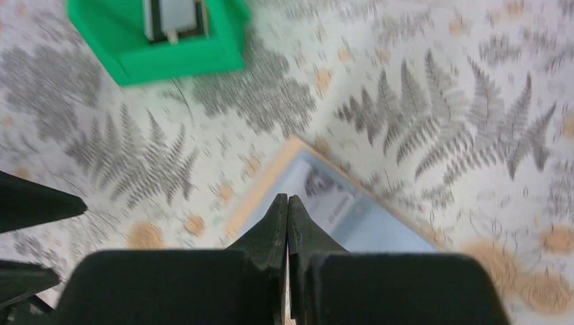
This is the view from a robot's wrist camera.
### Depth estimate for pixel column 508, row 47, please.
About 9 inches

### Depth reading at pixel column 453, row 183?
About 9 inches

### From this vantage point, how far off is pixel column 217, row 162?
About 11 inches

